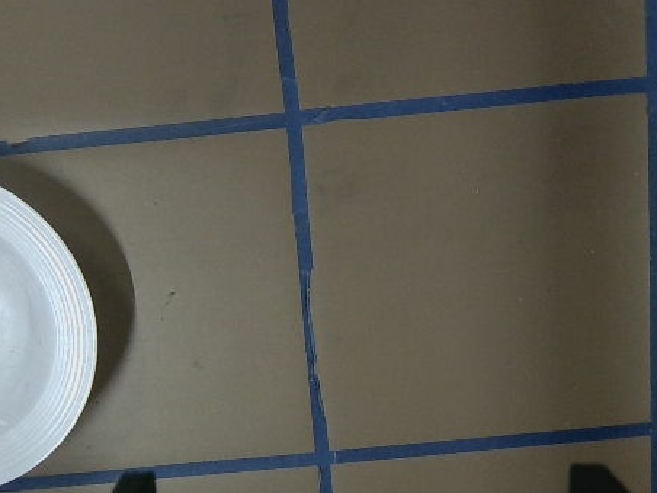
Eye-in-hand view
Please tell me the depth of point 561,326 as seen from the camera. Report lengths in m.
approximately 0.473 meters
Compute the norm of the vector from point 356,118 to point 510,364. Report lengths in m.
approximately 0.203 meters
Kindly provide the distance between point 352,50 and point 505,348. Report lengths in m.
approximately 0.230 meters
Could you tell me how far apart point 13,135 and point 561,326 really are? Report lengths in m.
approximately 0.395 meters
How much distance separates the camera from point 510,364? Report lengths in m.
approximately 0.477 meters
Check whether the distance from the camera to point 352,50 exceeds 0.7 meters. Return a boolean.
false
